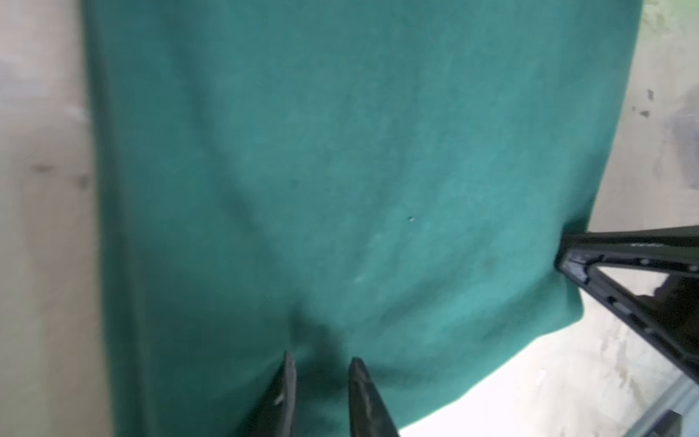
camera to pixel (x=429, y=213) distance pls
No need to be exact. I'd estimate 0.11 meters.
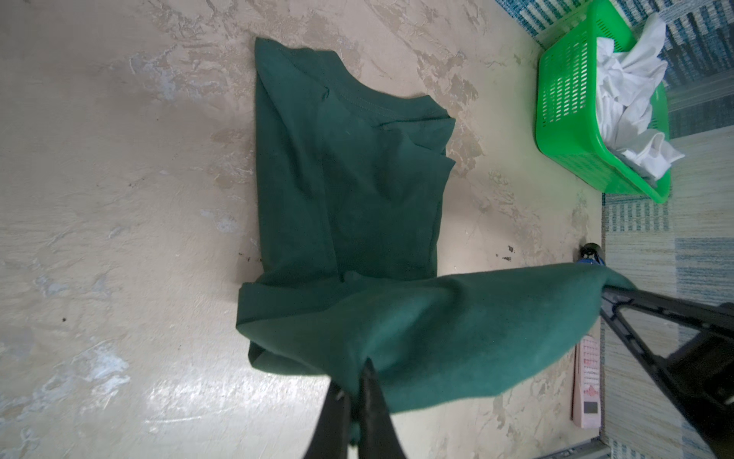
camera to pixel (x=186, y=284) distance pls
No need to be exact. I'd estimate 0.21 meters.
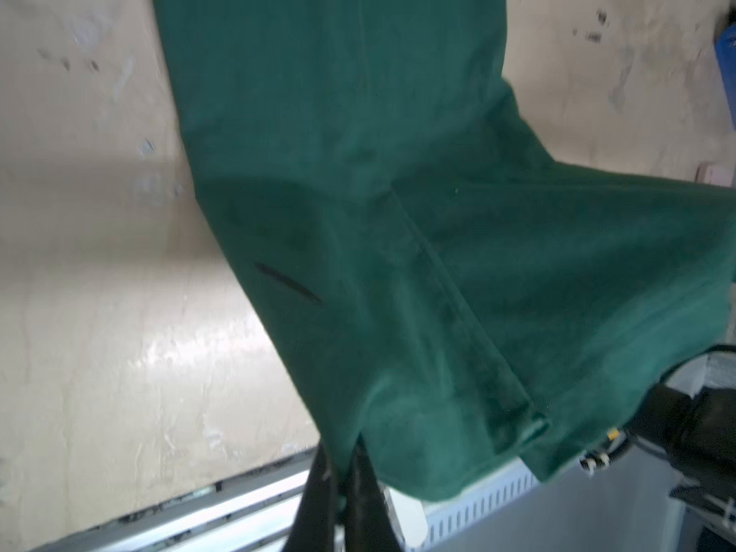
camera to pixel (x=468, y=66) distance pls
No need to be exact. I'd estimate 0.23 meters.
